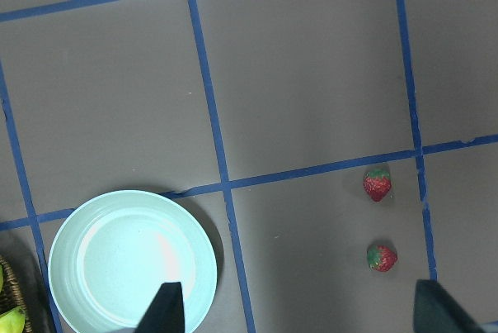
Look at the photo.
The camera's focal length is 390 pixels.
- jaw tip to the plate at x=129, y=241 distance: 0.342 m
